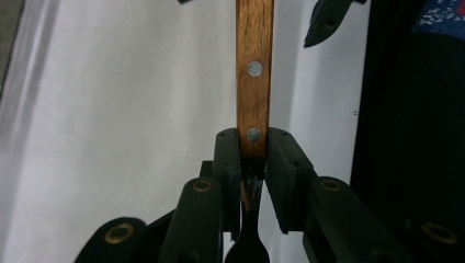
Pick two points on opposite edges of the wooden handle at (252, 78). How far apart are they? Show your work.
Real size ≈ 1.1 cm
Edge pixels: (237, 78), (270, 79)
Size in the image = √((270 − 237)² + (79 − 78)²) = 33 px
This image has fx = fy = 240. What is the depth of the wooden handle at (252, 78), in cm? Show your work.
Distance from the camera = focal length × real size / size in the image = 240 × 1.1 / 33 = 8.0 cm
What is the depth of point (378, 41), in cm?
18.3
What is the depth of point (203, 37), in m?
0.16
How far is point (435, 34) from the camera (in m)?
0.17
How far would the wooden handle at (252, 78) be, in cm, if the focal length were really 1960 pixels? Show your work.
Distance from the camera = focal length × real size / size in the image = 1960 × 1.1 / 33 = 65.3 cm
